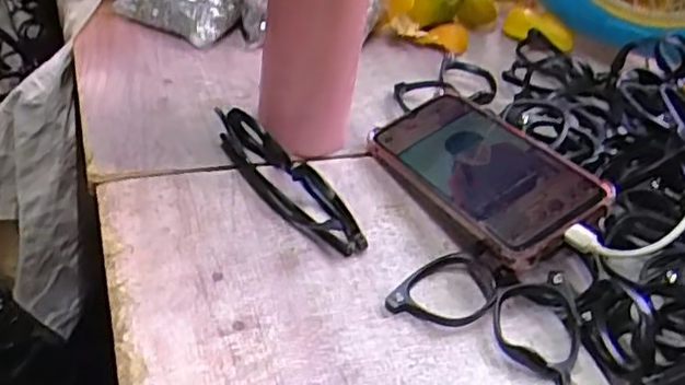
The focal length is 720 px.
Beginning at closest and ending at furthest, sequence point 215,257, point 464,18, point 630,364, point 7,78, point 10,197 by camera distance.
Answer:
point 630,364, point 215,257, point 10,197, point 464,18, point 7,78

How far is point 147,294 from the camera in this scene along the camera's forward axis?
0.388m

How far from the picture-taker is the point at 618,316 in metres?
0.404

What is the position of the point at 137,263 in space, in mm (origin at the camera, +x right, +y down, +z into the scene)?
(-116, 40, 407)

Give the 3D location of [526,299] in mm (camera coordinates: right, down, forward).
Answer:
(109, 63, 422)

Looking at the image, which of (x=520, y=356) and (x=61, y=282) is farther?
(x=61, y=282)

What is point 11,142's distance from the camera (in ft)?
1.909

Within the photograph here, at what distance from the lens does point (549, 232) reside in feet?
1.338

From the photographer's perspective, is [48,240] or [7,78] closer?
[48,240]

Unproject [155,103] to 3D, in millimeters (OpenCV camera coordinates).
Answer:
(-137, -65, 527)

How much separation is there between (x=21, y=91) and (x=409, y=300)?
0.353 meters

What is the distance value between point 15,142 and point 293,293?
0.314m

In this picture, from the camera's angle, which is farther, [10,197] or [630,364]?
[10,197]

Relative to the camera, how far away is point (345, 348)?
1.245ft

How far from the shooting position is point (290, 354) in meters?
0.371

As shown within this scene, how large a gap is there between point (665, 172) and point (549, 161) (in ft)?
0.268

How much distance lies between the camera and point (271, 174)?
0.488m

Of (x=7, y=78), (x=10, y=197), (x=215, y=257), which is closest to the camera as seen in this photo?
(x=215, y=257)

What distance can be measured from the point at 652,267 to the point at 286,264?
0.707ft

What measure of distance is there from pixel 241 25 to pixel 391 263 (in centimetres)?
30.0

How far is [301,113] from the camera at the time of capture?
503 mm

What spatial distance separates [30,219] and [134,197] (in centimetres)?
23.5

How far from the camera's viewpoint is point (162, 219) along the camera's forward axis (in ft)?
1.433
